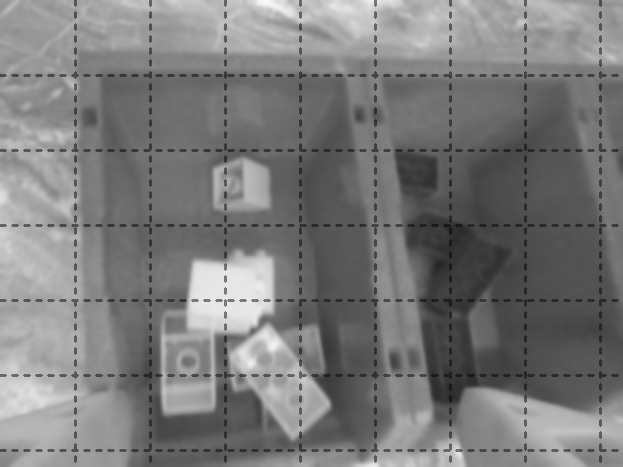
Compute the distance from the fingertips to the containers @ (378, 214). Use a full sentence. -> The gap between the jaw tips and the containers @ (378, 214) is about 15.0cm.
